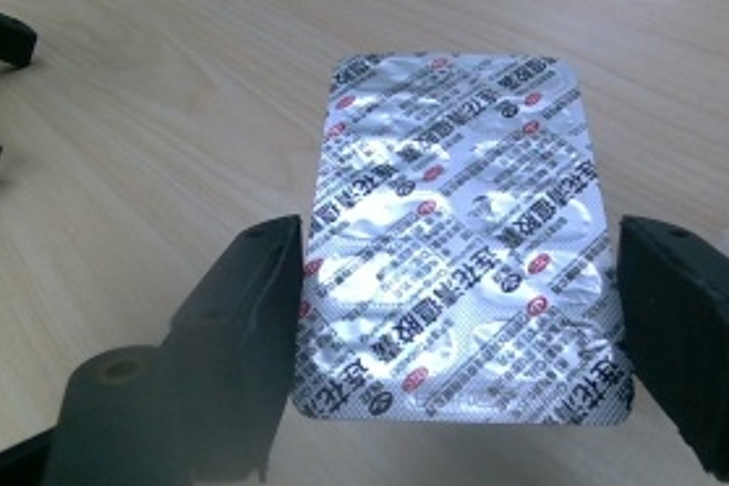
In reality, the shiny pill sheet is 0.05 m wide.
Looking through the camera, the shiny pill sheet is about 0.09 m away.
